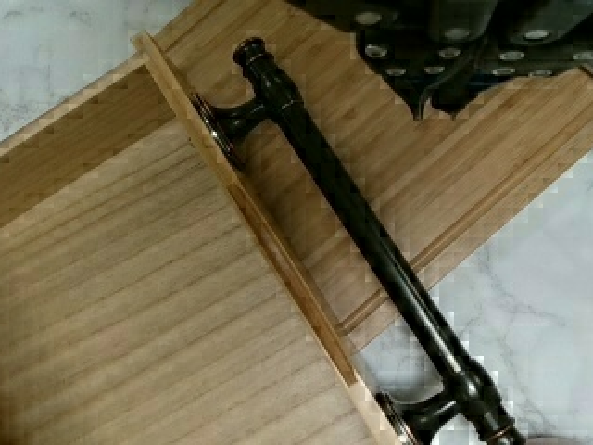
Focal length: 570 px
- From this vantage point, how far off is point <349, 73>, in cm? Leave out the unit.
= 44.4
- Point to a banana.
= banana not visible
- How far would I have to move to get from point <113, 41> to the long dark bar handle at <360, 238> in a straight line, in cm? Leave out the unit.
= 27.8
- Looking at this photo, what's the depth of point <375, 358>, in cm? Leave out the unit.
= 42.0
